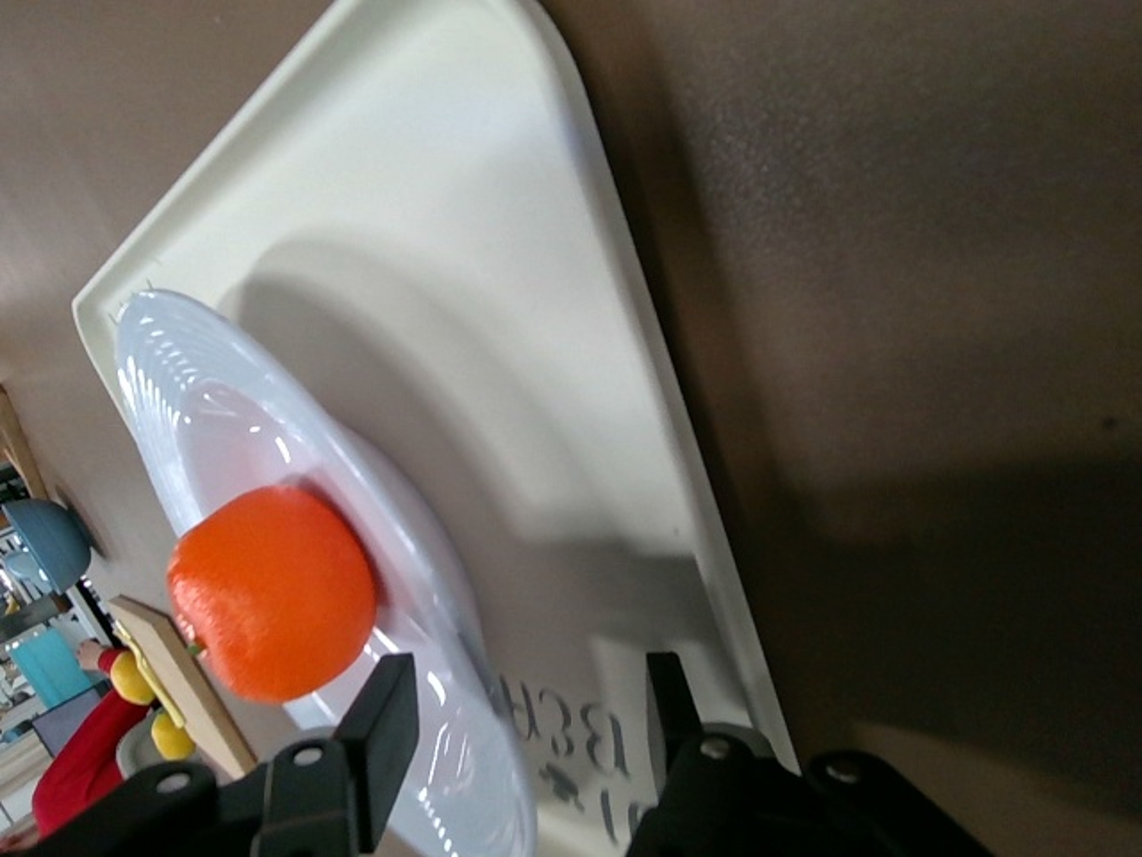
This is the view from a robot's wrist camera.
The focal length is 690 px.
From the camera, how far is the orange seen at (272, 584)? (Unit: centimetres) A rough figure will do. 22
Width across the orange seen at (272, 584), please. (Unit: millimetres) 58
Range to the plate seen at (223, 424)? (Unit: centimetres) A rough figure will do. 24
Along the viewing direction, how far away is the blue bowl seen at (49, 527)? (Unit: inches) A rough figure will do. 34
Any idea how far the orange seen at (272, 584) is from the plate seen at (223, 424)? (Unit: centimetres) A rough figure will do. 6
